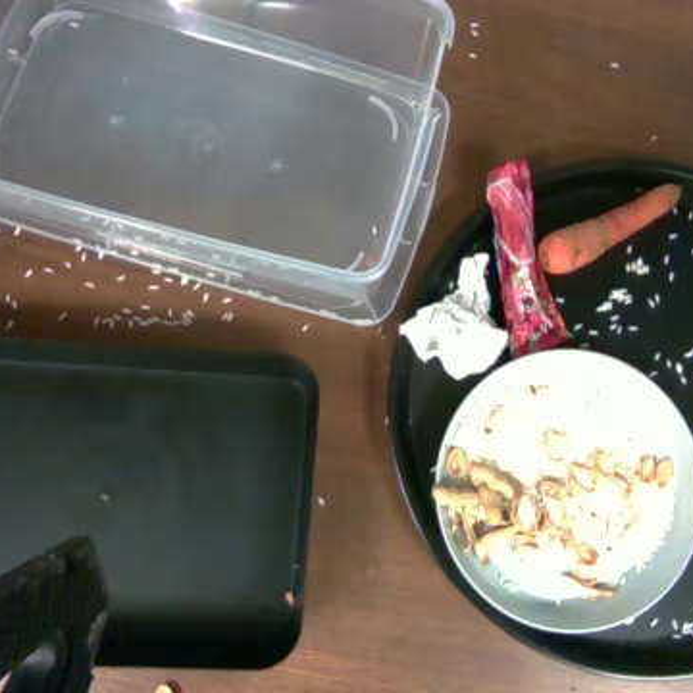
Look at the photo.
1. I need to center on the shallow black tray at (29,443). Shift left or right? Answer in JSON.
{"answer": "left"}
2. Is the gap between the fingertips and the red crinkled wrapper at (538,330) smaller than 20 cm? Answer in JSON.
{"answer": false}
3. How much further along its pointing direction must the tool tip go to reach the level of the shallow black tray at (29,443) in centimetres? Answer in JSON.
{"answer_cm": 26.4}
